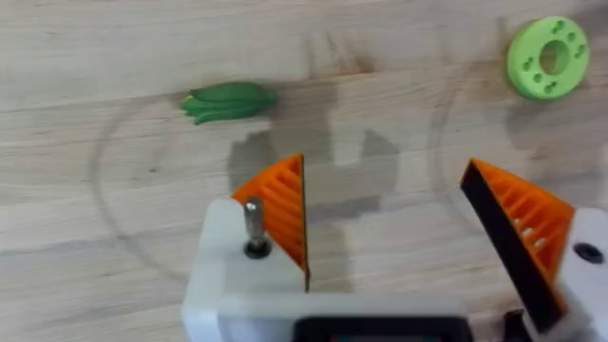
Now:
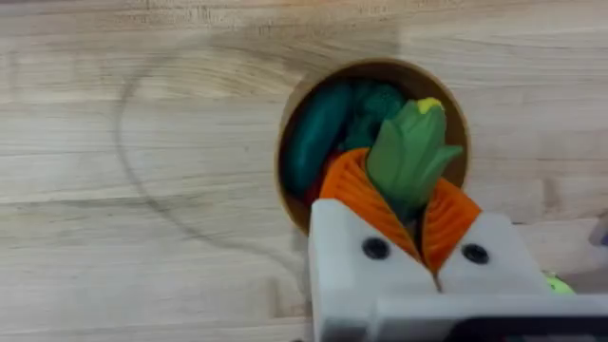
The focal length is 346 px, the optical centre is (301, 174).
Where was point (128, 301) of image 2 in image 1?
[176, 68]
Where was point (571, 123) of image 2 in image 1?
out of view
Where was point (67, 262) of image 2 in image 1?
[114, 31]
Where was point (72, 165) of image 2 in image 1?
out of view
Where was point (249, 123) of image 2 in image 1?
out of view
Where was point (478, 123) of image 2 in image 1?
out of view
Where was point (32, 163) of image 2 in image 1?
out of view
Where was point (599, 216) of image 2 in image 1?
out of view
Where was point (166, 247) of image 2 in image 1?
[209, 14]
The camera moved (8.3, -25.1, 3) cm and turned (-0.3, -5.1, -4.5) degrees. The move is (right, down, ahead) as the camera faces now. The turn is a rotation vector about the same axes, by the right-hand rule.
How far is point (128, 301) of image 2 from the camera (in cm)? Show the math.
Match in image 1: (176, 68)
Lens distortion: small
Corrected for the turn = (176, 68) rotated by (0.3, 5.1, 4.5) degrees = (218, 61)
Parallax in y = 61 - 301 = -240 px
Pixels from centre = 61 - 174 = -113 px
Depth = (focal length * move down - pixels from centre * move ahead) / parallax = (346 * (-25.1) - (-113) * 3) / (-240) = (-8684.6 - (-339)) / (-240) = -8345.6 / (-240) = 34.8 cm
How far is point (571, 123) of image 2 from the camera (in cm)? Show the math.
Match in image 1: out of view, so can't triangulate
Estimated depth ~ 34.8 cm
